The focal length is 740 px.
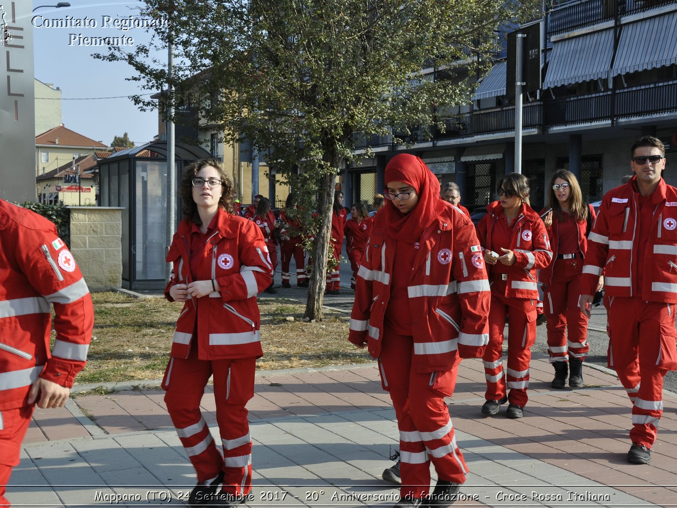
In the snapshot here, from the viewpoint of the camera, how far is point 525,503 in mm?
4343

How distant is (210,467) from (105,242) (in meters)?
11.8

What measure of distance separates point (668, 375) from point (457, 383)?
2.41 m

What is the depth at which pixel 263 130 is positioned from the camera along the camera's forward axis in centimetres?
1058

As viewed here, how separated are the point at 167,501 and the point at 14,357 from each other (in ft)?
5.51

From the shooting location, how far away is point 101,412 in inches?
249

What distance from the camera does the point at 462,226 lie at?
4299 mm

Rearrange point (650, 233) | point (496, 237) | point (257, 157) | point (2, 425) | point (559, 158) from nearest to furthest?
point (2, 425), point (650, 233), point (496, 237), point (257, 157), point (559, 158)

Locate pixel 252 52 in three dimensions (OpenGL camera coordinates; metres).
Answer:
(-1.18, 2.77, -10.18)

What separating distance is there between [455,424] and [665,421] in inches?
70.7

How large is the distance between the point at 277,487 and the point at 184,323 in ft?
3.92

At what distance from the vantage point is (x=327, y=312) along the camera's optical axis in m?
12.3

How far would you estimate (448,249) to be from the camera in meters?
4.21

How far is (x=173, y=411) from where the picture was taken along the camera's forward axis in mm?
4222

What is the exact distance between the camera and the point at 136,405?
21.5 ft

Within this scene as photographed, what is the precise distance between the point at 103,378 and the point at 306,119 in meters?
4.35

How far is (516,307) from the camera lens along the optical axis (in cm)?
626

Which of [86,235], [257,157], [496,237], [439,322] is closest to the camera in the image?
[439,322]

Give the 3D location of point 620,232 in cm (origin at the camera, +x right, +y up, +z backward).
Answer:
(211, 16, -548)

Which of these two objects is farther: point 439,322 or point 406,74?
point 406,74

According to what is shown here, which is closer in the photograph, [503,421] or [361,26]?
[503,421]

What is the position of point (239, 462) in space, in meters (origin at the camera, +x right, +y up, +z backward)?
(-0.58, -1.21, -4.29)

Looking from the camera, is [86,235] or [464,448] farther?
[86,235]
